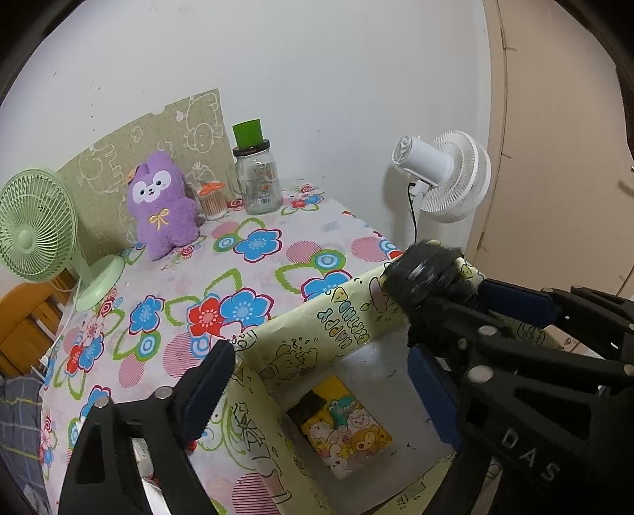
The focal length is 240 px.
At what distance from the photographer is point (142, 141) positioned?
1.193 feet

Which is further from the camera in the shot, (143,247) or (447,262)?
(143,247)

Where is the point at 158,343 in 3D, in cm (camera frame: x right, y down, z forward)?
(-21.2, 8.8, 26.1)

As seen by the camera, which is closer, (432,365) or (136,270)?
(432,365)

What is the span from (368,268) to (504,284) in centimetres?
21.0

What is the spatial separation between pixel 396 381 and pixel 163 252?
1.461 ft

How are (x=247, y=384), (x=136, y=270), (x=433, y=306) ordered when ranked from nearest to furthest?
(x=433, y=306) < (x=247, y=384) < (x=136, y=270)

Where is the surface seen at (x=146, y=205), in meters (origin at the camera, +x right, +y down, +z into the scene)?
(-0.331, -0.137, 0.364)

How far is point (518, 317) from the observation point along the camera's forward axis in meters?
0.10

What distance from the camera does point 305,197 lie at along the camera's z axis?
496mm

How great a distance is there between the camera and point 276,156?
0.54 m

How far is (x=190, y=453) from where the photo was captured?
163 mm

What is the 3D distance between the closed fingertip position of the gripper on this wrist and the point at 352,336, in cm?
7.1

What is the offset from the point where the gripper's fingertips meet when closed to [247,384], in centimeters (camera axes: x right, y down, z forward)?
(-4.5, 3.3, 0.9)

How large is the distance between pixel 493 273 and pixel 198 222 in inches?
51.55

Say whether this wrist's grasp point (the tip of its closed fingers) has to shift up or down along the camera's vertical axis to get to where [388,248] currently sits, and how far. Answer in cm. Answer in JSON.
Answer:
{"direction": "up", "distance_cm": 7.6}

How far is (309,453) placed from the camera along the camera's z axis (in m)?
0.15

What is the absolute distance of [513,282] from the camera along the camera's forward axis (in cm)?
92.1

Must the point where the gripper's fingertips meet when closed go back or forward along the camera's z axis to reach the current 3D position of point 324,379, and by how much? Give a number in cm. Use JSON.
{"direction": "forward", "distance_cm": 6.8}

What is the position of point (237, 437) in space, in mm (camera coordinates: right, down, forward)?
(-75, 146, 178)

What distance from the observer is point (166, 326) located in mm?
281

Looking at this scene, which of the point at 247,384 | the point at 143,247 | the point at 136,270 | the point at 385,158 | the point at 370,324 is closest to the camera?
the point at 247,384

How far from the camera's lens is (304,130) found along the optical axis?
0.53 meters

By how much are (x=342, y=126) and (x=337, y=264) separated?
44.9 centimetres

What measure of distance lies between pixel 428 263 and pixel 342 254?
23.2 centimetres

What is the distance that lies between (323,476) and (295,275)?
244mm

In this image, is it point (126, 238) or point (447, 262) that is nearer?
point (447, 262)
